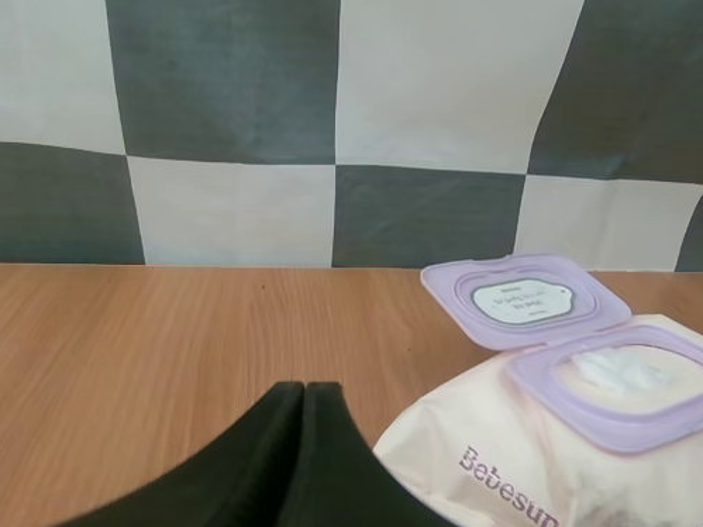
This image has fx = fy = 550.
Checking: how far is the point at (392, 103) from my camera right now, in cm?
Around 40.6 cm.
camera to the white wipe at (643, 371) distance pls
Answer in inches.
Roughly 9.5 in.
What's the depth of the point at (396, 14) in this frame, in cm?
The camera is 36.5 cm from the point at (396, 14).
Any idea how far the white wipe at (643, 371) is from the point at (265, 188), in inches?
Around 11.5 in, point to point.
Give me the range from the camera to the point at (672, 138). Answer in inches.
It's 16.2 in away.
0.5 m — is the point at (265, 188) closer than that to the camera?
yes
